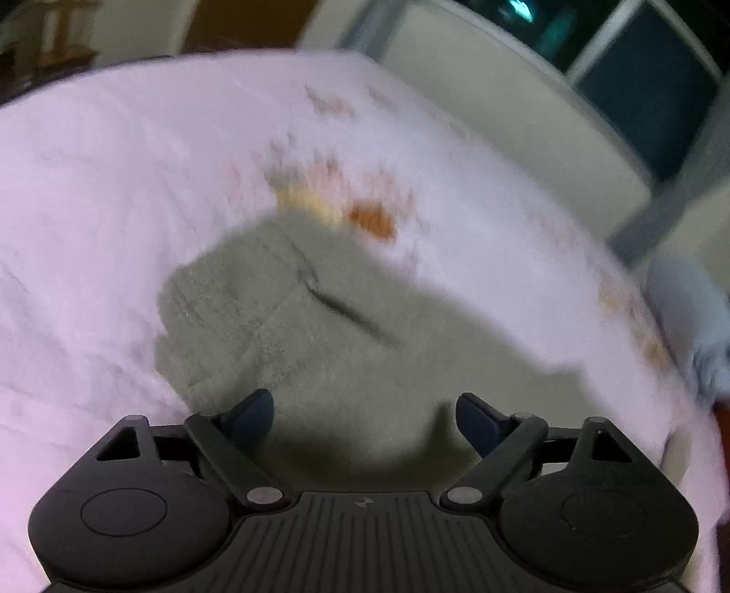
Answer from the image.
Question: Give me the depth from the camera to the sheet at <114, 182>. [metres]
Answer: 0.173 metres

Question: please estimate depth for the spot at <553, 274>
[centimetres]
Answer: 45.7 centimetres

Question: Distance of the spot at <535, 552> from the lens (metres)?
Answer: 0.041 metres

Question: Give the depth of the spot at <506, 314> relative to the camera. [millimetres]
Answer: 312 millimetres

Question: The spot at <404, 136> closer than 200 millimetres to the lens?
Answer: no

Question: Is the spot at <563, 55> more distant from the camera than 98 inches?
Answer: no

